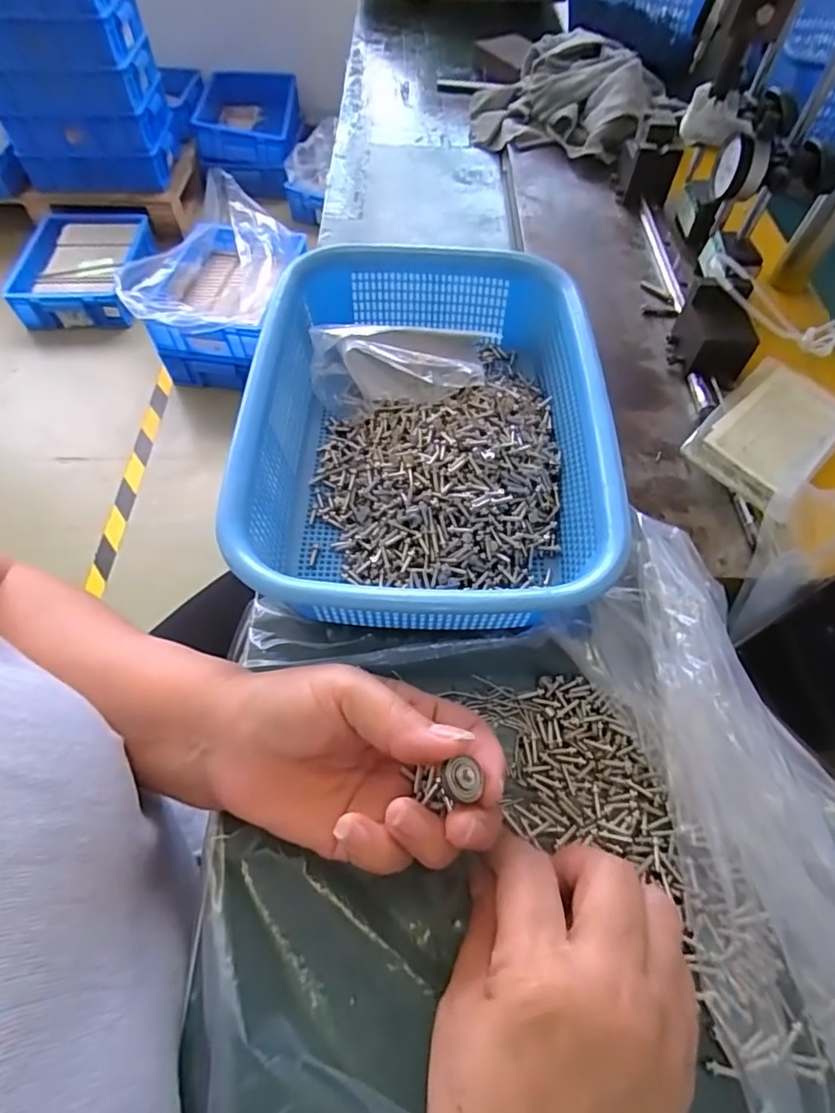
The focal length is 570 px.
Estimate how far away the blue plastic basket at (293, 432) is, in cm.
36.1
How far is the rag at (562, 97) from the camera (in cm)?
62.6
